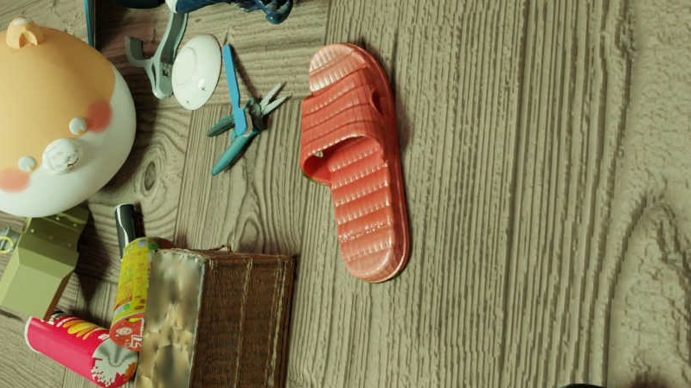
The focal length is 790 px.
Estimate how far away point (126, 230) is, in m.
1.073
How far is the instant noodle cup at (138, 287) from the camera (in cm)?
96.3
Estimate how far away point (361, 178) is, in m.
0.733
